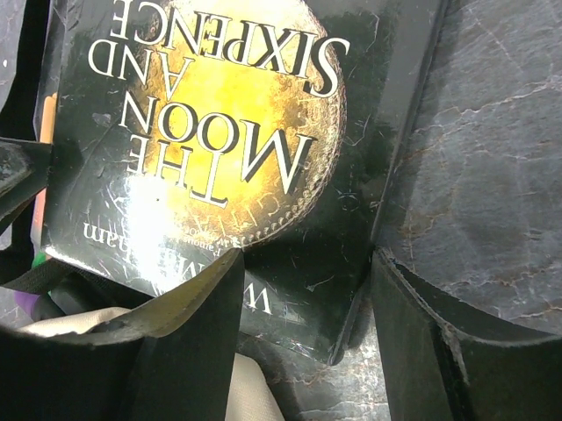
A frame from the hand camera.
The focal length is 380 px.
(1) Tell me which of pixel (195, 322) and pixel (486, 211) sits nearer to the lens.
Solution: pixel (195, 322)
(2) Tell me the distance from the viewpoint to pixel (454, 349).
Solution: 6.0 centimetres
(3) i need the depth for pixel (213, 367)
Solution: 10.1 centimetres
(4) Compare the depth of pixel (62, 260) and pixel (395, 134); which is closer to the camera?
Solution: pixel (395, 134)
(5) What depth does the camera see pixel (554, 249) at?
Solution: 11.5 centimetres
